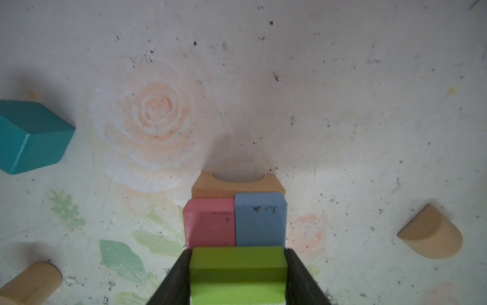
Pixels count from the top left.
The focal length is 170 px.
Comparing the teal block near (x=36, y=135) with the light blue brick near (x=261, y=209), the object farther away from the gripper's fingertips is the teal block.
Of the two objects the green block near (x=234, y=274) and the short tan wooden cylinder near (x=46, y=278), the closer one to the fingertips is the green block.
